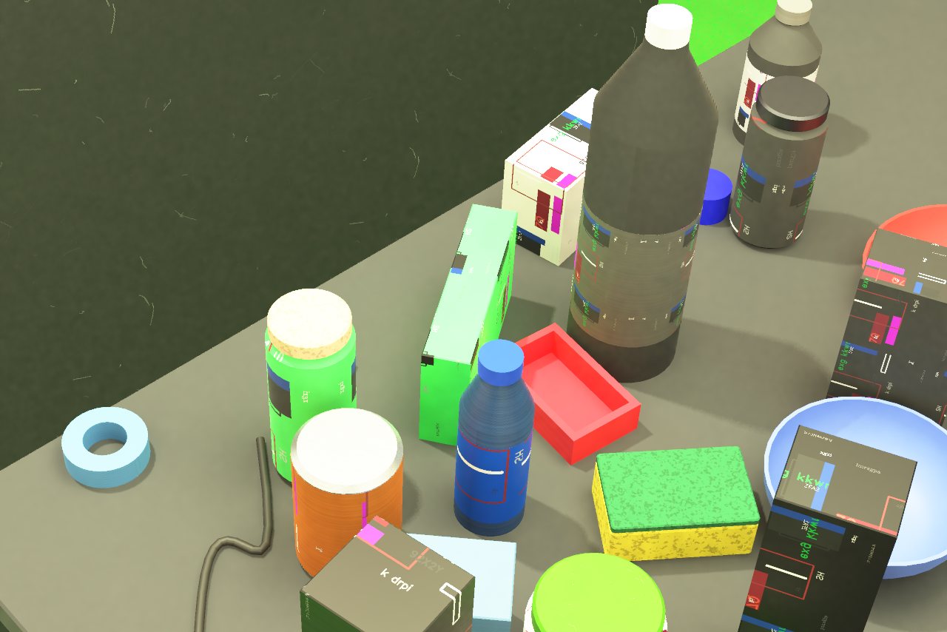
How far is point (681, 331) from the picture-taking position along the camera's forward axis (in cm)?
133.3

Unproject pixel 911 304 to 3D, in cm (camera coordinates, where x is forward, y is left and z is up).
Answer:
(116.0, -30.6, 0.8)

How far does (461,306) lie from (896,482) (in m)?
0.376

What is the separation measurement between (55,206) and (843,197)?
71.5 cm

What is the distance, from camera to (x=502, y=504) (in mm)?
1155

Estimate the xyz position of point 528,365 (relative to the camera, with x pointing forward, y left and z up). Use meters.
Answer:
(1.295, -0.043, -0.038)

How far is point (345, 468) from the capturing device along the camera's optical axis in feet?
3.529

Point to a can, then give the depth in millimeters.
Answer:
[342, 481], 1068 millimeters

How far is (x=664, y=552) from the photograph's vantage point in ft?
3.818

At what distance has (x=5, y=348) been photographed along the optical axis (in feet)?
5.214

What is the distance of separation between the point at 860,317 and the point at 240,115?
710 mm

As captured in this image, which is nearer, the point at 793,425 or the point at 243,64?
the point at 793,425

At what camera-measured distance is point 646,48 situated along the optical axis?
111.2 centimetres

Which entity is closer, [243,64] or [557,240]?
[557,240]

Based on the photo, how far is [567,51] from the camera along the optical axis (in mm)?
1983

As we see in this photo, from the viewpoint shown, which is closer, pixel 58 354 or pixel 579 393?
pixel 579 393

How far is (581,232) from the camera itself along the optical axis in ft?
4.023

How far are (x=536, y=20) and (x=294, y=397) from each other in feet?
2.914
